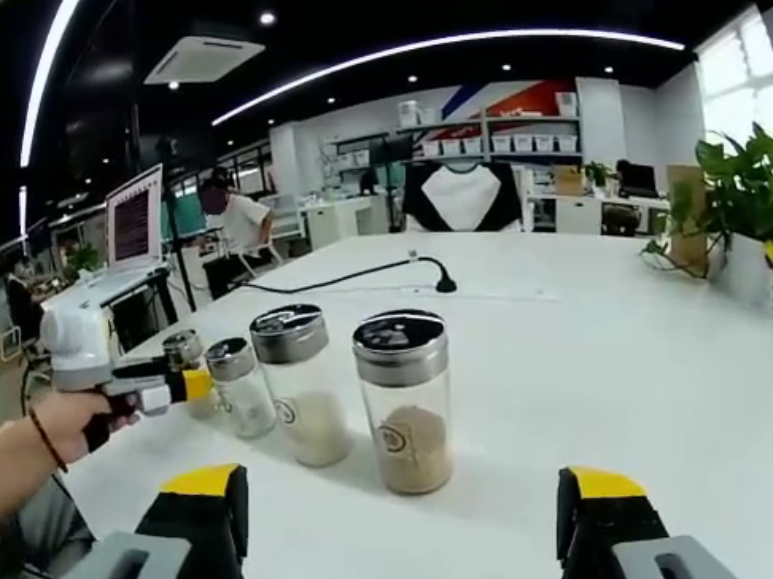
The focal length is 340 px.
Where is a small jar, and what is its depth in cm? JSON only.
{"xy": [400, 345], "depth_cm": 17.0}
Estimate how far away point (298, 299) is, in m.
0.638
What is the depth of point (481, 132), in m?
4.342
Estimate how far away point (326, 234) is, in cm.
342.9
